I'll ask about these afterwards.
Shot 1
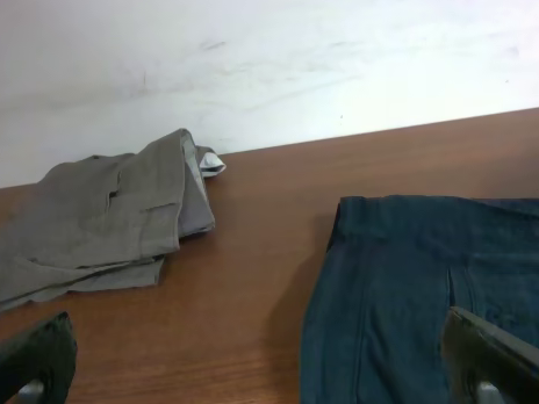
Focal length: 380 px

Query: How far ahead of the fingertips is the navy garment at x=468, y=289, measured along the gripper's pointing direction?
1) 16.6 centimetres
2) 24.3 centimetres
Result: 1) 16.6 centimetres
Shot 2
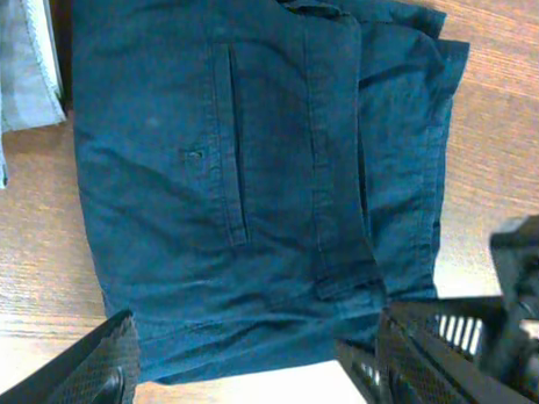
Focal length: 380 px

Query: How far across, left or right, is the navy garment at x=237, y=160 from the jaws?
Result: 1.6 centimetres left
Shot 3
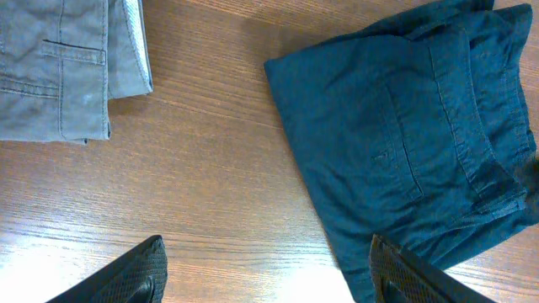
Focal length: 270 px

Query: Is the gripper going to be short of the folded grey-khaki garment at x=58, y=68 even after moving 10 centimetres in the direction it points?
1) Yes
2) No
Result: 1) Yes
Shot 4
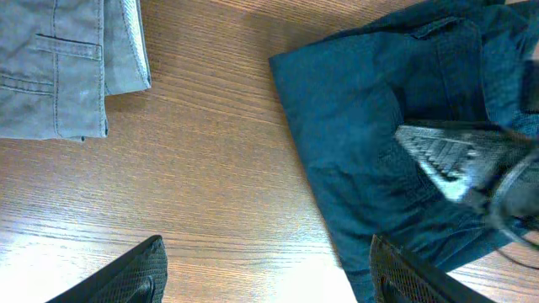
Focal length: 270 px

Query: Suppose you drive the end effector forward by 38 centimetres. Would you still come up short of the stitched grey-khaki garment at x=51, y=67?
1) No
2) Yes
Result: 1) No
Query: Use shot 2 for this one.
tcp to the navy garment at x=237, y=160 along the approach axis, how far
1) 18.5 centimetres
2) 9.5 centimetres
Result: 1) 18.5 centimetres
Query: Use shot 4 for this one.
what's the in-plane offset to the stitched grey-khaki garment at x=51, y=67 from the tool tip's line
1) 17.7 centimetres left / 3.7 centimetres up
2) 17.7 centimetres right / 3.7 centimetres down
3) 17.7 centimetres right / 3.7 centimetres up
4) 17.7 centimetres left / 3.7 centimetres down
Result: 1) 17.7 centimetres left / 3.7 centimetres up
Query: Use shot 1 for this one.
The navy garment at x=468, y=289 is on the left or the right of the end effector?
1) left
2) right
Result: 2) right
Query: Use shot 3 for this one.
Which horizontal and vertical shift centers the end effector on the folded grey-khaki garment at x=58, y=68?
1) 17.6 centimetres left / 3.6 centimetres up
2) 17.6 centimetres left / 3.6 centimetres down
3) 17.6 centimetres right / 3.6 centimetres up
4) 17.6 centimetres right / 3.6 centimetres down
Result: 1) 17.6 centimetres left / 3.6 centimetres up
